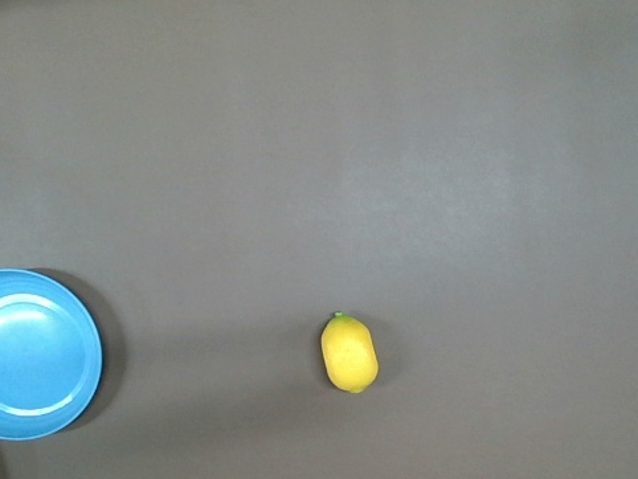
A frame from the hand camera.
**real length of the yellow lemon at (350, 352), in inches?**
3.6

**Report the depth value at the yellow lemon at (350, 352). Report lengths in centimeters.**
55.0

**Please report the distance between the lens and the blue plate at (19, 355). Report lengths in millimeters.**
589

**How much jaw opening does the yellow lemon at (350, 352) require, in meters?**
0.058

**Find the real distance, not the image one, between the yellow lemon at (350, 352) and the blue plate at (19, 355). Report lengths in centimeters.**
38.8

